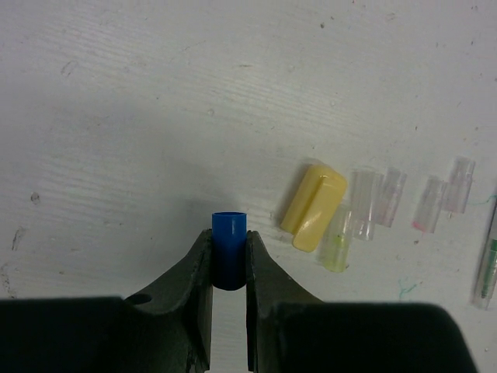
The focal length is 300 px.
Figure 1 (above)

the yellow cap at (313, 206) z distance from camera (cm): 16
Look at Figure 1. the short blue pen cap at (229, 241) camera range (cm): 13
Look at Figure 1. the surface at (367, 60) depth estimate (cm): 16
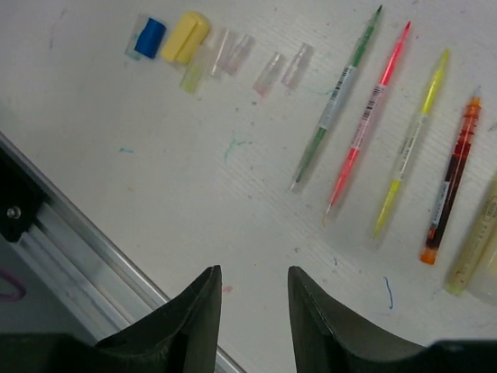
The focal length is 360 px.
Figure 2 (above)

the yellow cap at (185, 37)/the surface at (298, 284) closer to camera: surface at (298, 284)
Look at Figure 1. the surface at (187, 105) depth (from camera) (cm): 15
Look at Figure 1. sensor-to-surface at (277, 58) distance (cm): 15
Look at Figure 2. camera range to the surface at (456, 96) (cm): 24
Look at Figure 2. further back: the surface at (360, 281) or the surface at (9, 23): surface at (9, 23)
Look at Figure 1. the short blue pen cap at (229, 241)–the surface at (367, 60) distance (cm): 12
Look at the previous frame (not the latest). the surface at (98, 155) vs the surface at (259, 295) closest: surface at (259, 295)
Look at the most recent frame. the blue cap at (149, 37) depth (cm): 31
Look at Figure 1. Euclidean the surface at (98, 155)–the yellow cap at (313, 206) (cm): 11
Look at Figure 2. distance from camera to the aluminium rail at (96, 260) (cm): 35
